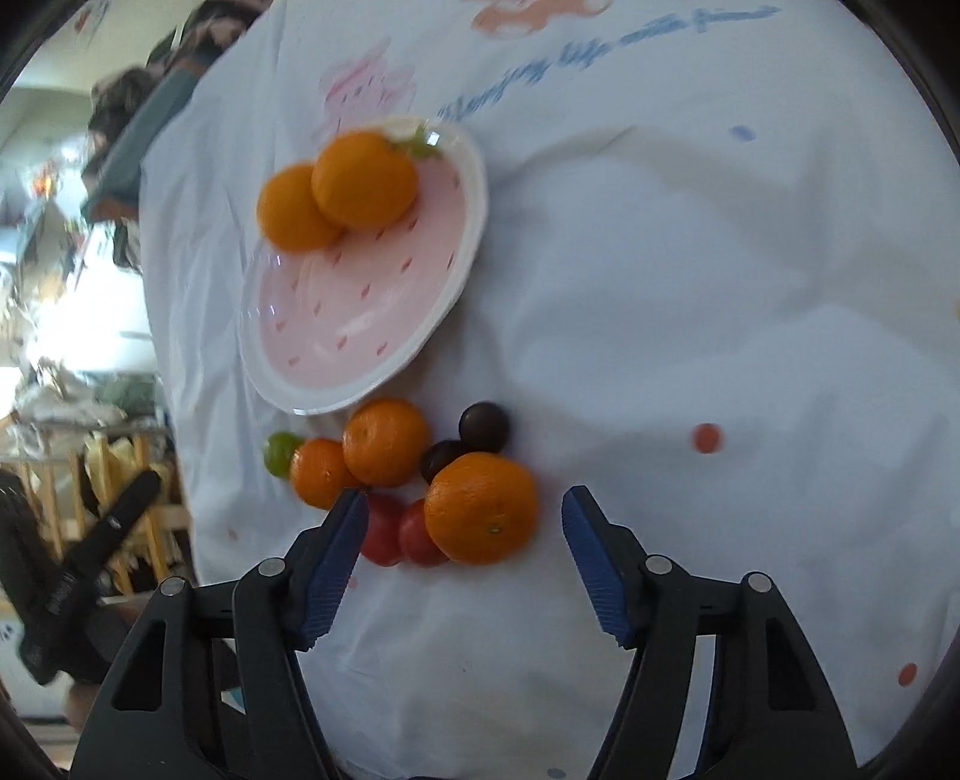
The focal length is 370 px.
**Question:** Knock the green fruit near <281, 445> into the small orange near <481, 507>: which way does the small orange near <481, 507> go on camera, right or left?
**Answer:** Right

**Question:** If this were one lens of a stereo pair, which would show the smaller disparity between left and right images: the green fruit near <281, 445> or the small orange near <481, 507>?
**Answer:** The green fruit

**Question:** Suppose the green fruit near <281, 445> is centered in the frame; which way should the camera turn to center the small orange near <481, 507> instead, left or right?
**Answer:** Right

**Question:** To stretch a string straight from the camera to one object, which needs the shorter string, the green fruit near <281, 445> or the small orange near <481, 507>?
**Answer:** The small orange

